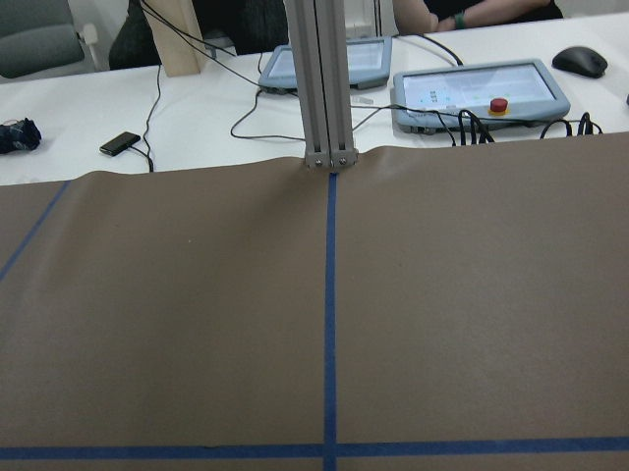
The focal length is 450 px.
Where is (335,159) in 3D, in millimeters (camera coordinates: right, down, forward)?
(28, -99, 601)

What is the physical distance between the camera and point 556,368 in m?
0.372

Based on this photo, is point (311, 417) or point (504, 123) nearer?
point (311, 417)

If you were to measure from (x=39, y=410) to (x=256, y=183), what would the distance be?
1.146 feet

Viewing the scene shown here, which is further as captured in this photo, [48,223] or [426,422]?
[48,223]

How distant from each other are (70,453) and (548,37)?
1220mm

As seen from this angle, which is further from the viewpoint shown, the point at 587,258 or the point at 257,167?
the point at 257,167

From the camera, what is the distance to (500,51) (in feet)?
3.462

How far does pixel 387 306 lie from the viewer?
1.440 feet

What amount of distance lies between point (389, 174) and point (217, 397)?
13.60 inches

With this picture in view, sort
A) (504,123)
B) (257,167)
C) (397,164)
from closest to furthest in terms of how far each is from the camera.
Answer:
(397,164) < (257,167) < (504,123)

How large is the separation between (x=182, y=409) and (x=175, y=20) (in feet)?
3.301

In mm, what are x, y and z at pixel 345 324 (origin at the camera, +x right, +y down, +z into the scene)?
(29, 86, 430)

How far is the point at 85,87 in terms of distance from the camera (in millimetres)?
1220

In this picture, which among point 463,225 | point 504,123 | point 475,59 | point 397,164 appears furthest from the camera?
point 475,59

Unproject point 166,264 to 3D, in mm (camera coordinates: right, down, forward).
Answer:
(-170, 35, 521)

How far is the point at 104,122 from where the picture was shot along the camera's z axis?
3.451 feet

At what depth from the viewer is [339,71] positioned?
524 mm

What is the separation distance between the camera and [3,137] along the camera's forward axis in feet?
3.172

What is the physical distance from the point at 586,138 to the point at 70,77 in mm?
1302

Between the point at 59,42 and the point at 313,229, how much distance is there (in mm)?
2200

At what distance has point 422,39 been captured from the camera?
116.3 centimetres

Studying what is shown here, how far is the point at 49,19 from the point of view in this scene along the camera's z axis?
2127 mm
